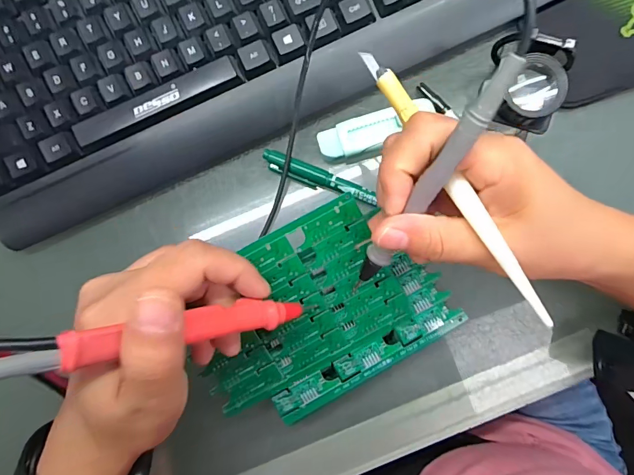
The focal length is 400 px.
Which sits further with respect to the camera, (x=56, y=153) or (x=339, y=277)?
(x=56, y=153)

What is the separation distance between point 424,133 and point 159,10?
0.20 metres

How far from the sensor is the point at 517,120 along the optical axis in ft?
0.76

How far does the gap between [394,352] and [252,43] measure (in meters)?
0.22

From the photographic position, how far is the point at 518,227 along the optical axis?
173 millimetres

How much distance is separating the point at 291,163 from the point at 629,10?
0.27 metres

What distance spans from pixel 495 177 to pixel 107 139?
9.51 inches

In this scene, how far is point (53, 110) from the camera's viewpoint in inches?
10.54

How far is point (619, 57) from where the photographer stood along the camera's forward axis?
27.8 centimetres

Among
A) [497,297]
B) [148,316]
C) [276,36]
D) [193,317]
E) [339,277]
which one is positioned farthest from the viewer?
[497,297]

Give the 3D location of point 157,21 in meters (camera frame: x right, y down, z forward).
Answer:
(-0.102, -0.139, 0.263)

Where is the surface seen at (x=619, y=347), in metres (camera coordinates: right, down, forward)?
(0.182, 0.066, 0.231)

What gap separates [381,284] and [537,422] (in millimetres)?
345

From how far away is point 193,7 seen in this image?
0.26 m

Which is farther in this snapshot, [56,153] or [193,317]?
[56,153]

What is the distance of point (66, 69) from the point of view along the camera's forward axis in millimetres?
268

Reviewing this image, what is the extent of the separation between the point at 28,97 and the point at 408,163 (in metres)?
0.25

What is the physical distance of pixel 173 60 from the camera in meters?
0.27

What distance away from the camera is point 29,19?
0.875 ft

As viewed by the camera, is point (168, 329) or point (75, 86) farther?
point (75, 86)

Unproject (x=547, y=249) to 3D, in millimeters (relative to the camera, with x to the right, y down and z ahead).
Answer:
(107, 6, 179)

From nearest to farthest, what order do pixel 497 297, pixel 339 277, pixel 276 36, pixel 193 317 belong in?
pixel 193 317 < pixel 339 277 < pixel 276 36 < pixel 497 297

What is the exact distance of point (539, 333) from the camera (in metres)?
0.27
